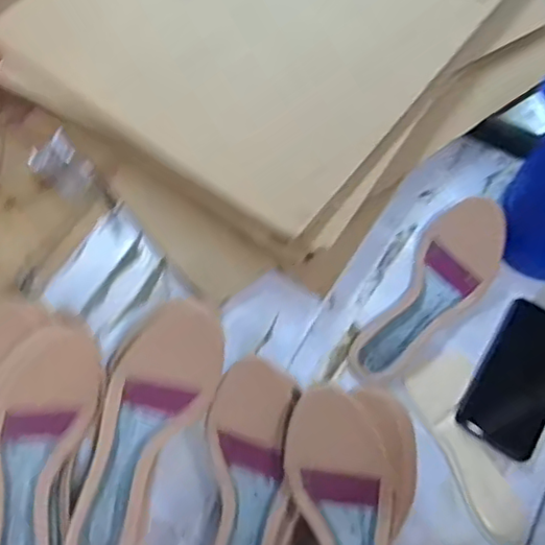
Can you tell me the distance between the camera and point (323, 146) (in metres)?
0.734

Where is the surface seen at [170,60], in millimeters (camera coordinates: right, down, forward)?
(-124, -256, 757)

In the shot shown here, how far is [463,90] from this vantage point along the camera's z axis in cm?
78.9

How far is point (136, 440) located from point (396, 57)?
502mm

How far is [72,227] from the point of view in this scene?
0.750m

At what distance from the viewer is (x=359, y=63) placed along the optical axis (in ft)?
2.379

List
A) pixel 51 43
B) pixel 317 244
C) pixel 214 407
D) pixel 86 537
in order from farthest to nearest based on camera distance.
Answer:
pixel 51 43, pixel 317 244, pixel 214 407, pixel 86 537

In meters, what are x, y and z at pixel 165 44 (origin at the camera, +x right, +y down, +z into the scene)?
(-0.129, -0.273, 0.750)

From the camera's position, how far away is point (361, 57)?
2.376 ft

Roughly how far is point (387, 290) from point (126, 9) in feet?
1.475

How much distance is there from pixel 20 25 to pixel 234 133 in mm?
293

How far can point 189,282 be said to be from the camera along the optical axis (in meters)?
0.702

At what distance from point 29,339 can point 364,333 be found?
34.6cm

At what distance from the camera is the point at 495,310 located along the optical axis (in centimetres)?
70.6

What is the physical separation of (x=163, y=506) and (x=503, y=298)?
16.63 inches

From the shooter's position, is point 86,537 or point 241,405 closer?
point 86,537

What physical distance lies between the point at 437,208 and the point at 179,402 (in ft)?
1.343

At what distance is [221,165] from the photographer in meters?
0.775

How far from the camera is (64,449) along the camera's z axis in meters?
0.545

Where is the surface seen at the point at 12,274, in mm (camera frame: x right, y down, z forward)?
(-296, 2, 697)

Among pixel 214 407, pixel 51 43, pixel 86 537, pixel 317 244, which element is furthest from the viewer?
pixel 51 43

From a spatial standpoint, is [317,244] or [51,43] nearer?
[317,244]
